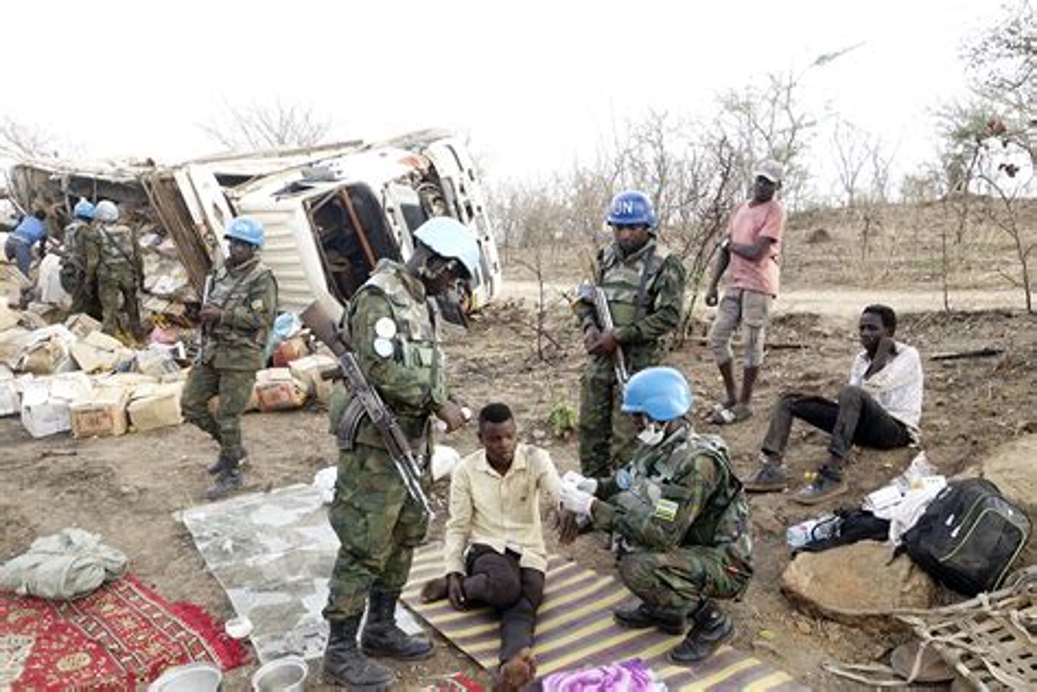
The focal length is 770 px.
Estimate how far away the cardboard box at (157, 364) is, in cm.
701.8
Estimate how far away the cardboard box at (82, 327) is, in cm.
794.3
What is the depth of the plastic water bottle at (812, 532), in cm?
364.3
